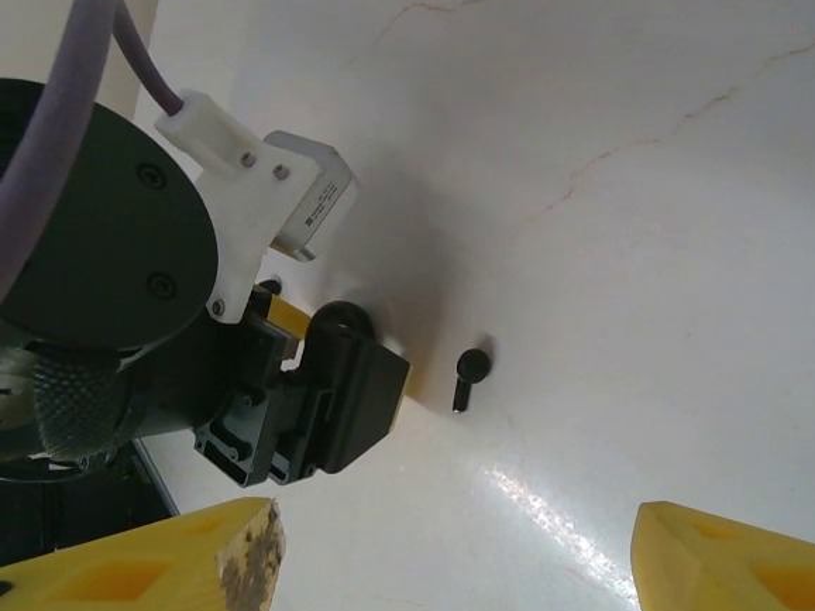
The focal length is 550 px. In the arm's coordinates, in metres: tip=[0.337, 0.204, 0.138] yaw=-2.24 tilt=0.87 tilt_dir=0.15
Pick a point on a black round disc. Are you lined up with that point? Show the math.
Black round disc: at (117, 277)
Going straight down, the gripper lands at: (692, 452)
Offset right in the picture ~ -0.074 m
Offset up in the picture ~ 0.047 m
Picture right, in the arm's axes = (cos(yaw), sin(yaw)) = (cos(-2.24), sin(-2.24)) = (-0.620, -0.784)
Picture up, in the arm's axes = (-sin(yaw), cos(yaw)) = (0.784, -0.620)
Move = offset right * picture right + offset up * picture up = -0.074 * (-0.620, -0.784) + 0.047 * (0.784, -0.620) = (0.083, 0.029) m
New position = tip + move = (0.337, 0.204) + (0.083, 0.029) = (0.420, 0.233) m
Length of the move = sqrt(0.083**2 + 0.029**2) = 0.088 m
Lined up (within 0.02 m)? 0.088 >= 0.02, so no
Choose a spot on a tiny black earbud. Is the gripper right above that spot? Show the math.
Tiny black earbud: at (474, 366)
Going straight down, the gripper lands at: (692, 452)
Offset right in the picture ~ -0.089 m
Offset up in the picture ~ 0.030 m
Picture right, in the arm's axes = (cos(yaw), sin(yaw)) = (cos(-2.24), sin(-2.24)) = (-0.620, -0.784)
Picture up, in the arm's axes = (-sin(yaw), cos(yaw)) = (0.784, -0.620)
Move = offset right * picture right + offset up * picture up = -0.089 * (-0.620, -0.784) + 0.030 * (0.784, -0.620) = (0.079, 0.051) m
New position = tip + move = (0.337, 0.204) + (0.079, 0.051) = (0.416, 0.255) m
Length of the move = sqrt(0.079**2 + 0.051**2) = 0.094 m
Lined up (within 0.02 m)? 0.094 >= 0.02, so no
